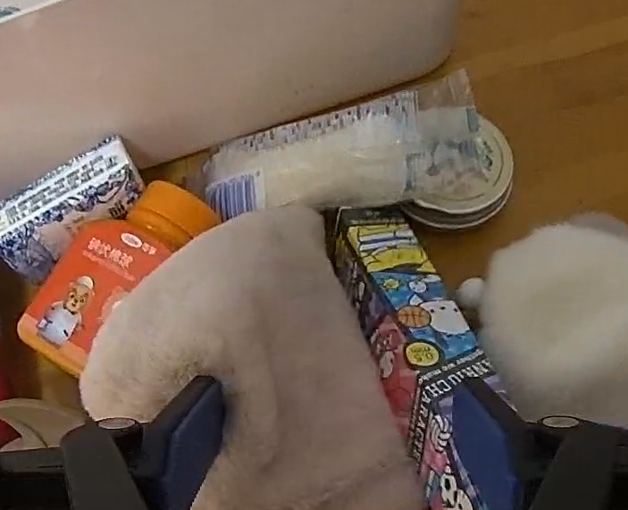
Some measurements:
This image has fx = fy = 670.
am i right that the beige plush located at 254,363 is further from camera than the spot at pixel 91,79 No
Which is closer to where the photo was taken from, the blue-white carton located at 66,202 or the beige bin located at 164,5? The beige bin
Along the viewing direction, how far away is the orange bottle located at 111,273? 0.227 m
From the camera's viewpoint, is the spot at pixel 126,174 closer in than the spot at pixel 267,392? No
Work out how far the spot at pixel 328,84 is from the camera's viewpoint. 0.270 m
Looking at this photo, what's the depth of the spot at pixel 265,455? 0.156 m
Depth to the spot at pixel 31,102, please. 0.214 m
